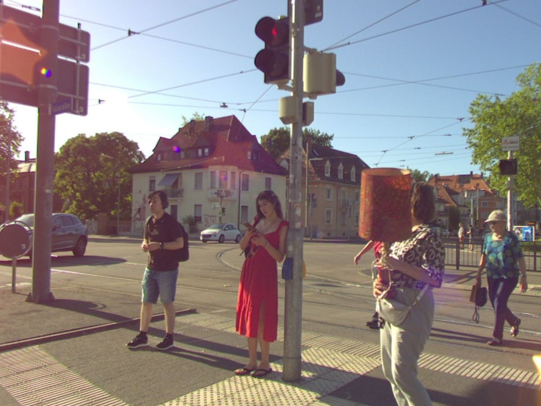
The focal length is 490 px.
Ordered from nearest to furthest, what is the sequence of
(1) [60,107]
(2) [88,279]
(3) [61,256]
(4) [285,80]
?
1. (4) [285,80]
2. (1) [60,107]
3. (2) [88,279]
4. (3) [61,256]

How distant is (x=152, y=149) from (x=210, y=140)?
8.57 metres

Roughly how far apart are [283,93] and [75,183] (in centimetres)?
5955

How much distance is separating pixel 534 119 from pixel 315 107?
176 feet

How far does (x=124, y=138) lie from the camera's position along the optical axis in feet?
207

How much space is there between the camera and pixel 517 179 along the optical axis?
1781 inches

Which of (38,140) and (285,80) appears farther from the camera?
(38,140)

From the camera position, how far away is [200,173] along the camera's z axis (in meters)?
52.0

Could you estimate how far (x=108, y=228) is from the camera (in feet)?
195

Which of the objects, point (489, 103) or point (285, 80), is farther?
point (489, 103)

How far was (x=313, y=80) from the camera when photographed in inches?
180

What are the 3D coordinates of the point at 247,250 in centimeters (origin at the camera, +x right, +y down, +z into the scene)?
(-22, 43, 460)

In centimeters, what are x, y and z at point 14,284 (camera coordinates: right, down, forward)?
(-554, 170, 1067)

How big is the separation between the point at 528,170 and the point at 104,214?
151ft

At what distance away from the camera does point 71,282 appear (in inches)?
440

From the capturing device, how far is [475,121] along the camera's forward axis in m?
53.3

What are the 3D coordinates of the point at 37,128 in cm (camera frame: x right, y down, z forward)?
(-373, -117, 790)

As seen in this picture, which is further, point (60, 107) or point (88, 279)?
point (88, 279)

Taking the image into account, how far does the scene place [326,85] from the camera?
458 cm

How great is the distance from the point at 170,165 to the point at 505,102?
34022mm

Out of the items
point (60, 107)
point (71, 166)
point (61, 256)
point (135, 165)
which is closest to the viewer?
point (60, 107)

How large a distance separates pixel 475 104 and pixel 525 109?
6.51m

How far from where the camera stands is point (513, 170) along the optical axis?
45.1 meters
